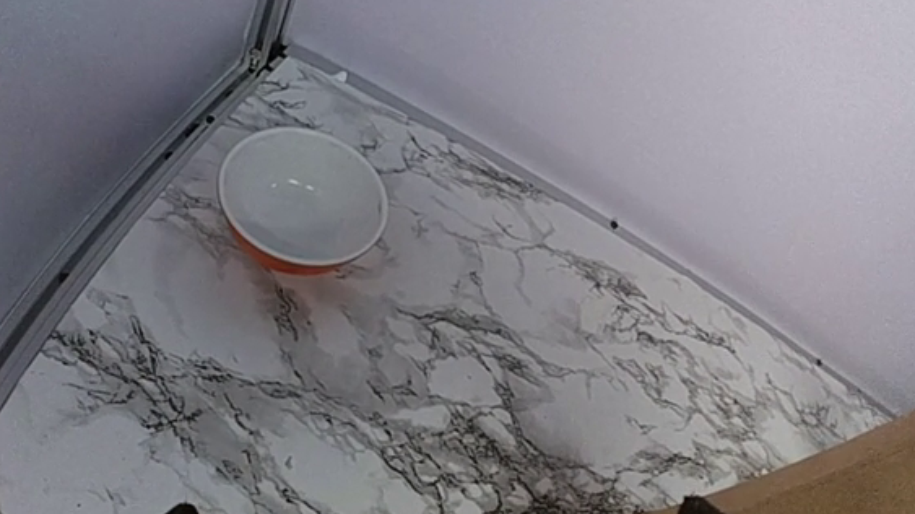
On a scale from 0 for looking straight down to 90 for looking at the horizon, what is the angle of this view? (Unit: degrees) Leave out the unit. 43
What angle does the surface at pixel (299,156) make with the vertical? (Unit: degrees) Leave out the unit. 42
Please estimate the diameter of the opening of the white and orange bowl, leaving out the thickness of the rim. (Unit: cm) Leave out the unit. 10.8
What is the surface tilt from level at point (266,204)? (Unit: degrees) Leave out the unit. 32
